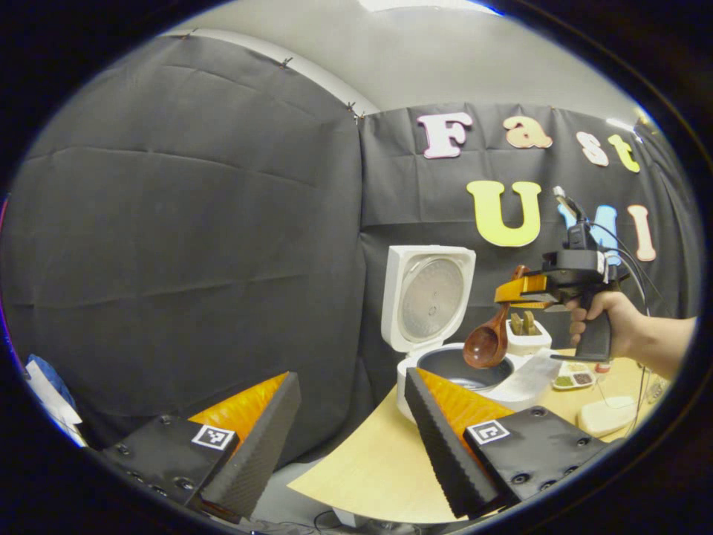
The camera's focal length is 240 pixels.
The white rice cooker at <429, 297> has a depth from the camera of 20 in.
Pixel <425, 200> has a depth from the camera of 42 in.
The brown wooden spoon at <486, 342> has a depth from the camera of 16 in.
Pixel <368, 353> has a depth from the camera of 46 in.
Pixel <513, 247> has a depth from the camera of 34 in.
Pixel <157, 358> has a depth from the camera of 17 in.
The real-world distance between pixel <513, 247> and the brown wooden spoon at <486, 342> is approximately 27 in.
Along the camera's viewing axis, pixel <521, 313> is 34 in out.
